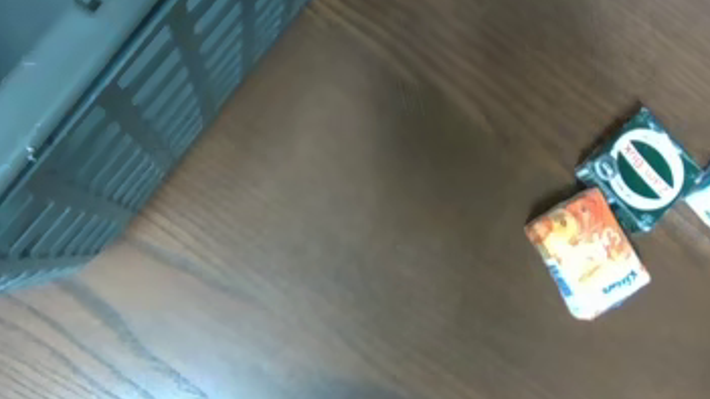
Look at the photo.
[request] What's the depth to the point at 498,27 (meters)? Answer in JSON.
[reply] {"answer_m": 0.470}
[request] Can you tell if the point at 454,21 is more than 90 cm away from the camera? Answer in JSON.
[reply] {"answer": false}
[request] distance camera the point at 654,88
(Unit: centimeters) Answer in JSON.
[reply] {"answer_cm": 47.3}
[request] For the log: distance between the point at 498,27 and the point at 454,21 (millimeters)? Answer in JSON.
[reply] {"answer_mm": 33}
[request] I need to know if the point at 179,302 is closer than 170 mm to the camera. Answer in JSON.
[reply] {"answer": false}
